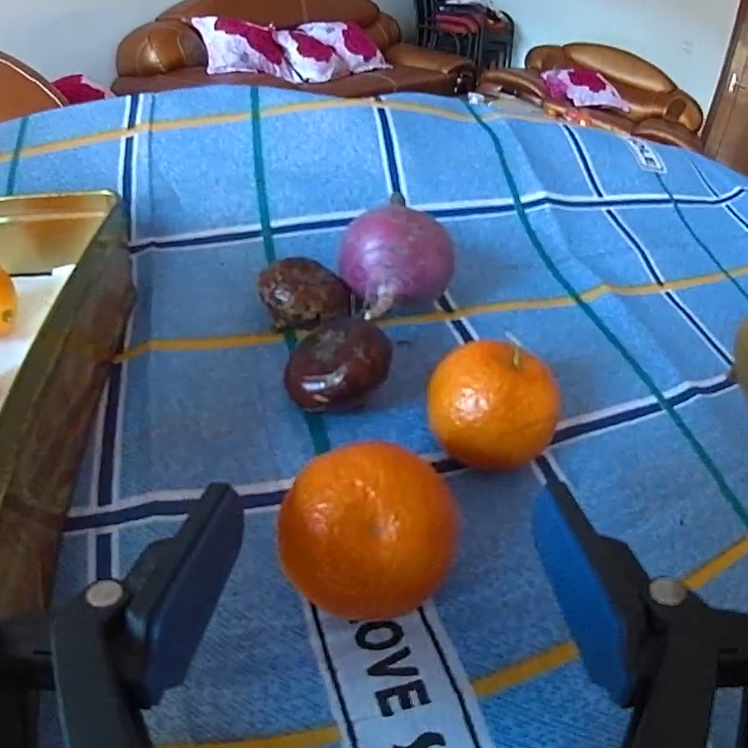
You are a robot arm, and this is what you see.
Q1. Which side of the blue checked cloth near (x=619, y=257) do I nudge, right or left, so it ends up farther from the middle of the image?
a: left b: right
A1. a

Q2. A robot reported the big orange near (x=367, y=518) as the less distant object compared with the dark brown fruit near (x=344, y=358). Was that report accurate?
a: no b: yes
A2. b

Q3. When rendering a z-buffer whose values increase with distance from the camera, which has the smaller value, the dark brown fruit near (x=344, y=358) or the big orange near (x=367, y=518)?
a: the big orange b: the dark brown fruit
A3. a

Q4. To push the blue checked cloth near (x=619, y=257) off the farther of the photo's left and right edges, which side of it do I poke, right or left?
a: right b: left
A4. a

